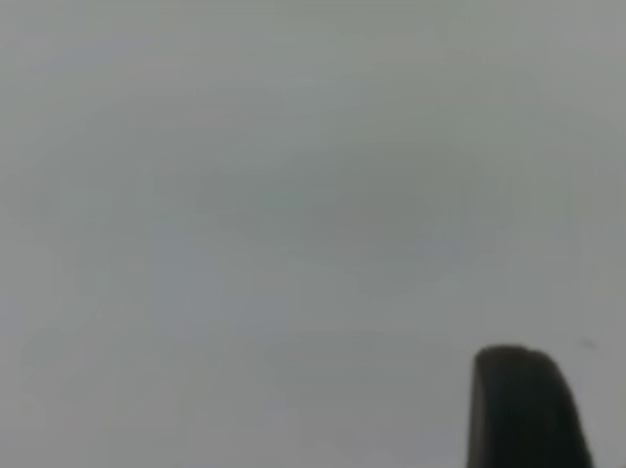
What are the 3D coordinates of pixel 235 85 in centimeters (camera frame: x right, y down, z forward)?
(-3.1, -5.9, 50.5)

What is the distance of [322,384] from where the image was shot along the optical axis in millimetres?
460

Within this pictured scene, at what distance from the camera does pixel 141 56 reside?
510mm

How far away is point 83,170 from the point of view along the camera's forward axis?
492 millimetres

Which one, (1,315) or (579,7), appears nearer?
(1,315)

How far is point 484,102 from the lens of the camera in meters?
0.50

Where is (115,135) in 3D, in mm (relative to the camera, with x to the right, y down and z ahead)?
(-78, -39, 498)

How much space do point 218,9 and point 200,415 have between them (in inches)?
6.64

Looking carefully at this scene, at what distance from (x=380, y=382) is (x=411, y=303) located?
32 mm

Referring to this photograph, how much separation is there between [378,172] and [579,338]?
0.319ft

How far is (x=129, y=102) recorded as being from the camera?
1.650ft

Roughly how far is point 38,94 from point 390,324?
0.553 ft

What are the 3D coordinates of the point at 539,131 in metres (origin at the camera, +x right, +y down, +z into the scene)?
(0.089, -0.040, 0.496)

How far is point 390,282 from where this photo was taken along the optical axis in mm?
474

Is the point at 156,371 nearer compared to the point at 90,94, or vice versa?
the point at 156,371

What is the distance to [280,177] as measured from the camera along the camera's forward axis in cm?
49.0

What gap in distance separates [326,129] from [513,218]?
0.08 m

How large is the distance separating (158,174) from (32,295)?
0.216 ft

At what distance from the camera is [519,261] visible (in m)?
0.48

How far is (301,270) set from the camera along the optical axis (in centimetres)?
47.6
